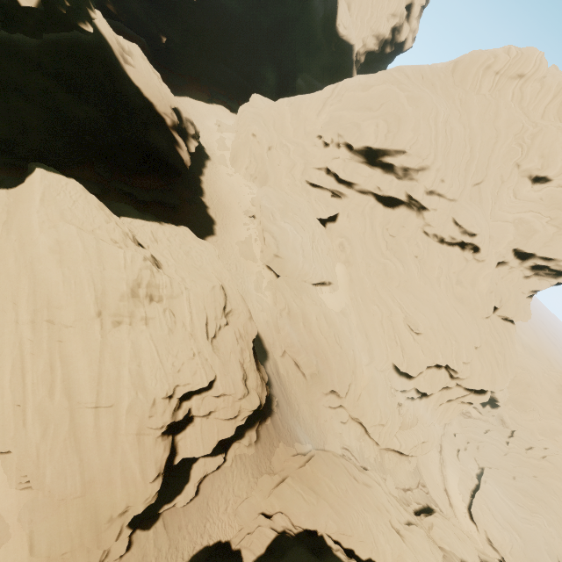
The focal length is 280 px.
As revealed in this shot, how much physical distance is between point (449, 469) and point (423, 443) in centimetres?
1326

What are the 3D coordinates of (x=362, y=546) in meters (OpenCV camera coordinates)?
(5.68, 18.58, 19.66)

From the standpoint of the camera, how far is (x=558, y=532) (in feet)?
130

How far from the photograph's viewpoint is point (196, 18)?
162 ft

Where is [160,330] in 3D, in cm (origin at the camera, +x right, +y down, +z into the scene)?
(-643, 264, 1496)

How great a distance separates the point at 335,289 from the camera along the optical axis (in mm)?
33781

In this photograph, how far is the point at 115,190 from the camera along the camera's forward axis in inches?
1050

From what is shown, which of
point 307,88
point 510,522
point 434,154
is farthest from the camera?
point 307,88

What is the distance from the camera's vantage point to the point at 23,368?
11.9 meters

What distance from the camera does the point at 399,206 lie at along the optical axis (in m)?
37.0

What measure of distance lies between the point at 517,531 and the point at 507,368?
2446 centimetres

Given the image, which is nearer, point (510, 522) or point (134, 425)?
point (134, 425)

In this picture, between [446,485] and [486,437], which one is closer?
[446,485]

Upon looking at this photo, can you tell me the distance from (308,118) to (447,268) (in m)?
28.2

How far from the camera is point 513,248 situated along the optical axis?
3553 centimetres

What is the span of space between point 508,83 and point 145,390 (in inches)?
2068

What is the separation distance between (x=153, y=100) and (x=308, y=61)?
59.7 metres

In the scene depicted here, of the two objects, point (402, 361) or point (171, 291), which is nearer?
point (171, 291)

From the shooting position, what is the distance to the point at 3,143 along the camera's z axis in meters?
20.9

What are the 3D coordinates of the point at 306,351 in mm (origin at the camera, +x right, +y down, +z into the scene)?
(2640, 7456, 29641)

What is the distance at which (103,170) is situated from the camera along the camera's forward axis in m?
26.1

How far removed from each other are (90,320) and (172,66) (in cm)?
5919

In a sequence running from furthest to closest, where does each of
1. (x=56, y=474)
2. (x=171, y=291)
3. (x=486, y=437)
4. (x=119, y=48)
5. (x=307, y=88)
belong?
1. (x=307, y=88)
2. (x=486, y=437)
3. (x=119, y=48)
4. (x=171, y=291)
5. (x=56, y=474)
